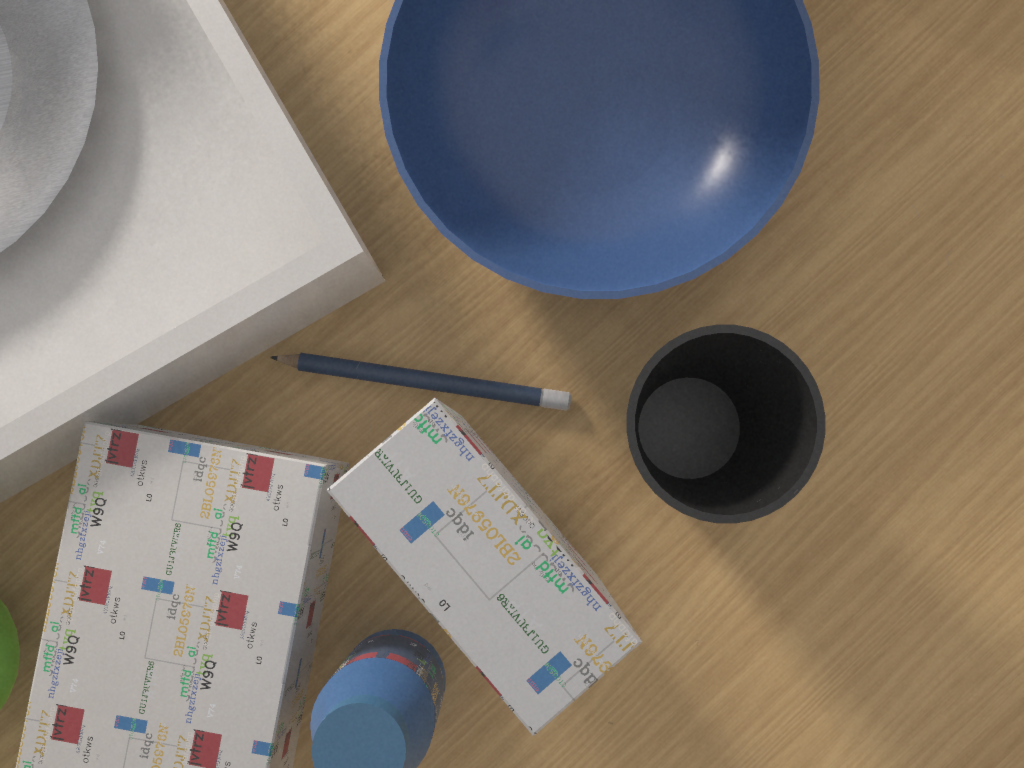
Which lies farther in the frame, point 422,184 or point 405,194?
point 405,194

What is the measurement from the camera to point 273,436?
0.497 meters

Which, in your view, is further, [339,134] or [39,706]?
[339,134]

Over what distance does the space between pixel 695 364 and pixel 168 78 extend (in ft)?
0.826

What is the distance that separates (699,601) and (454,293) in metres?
0.164

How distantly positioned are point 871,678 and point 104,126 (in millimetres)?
395

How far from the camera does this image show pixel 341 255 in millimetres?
425

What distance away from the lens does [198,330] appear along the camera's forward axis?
424 millimetres

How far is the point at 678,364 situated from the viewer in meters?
0.456

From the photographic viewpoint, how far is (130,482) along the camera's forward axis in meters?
0.432

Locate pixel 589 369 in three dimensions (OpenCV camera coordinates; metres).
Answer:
(0.033, -0.006, 0.498)

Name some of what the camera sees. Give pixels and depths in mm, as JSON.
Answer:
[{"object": "pen", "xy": [427, 380], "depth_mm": 490}, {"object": "bowl", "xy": [599, 131], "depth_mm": 500}]

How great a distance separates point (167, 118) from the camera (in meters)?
0.501

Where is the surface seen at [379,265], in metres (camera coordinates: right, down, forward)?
(-0.056, -0.050, 0.501)

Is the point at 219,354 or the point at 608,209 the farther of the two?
the point at 608,209

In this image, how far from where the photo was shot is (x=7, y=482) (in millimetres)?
464

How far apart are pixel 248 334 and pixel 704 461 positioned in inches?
7.54

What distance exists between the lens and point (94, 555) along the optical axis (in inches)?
16.95
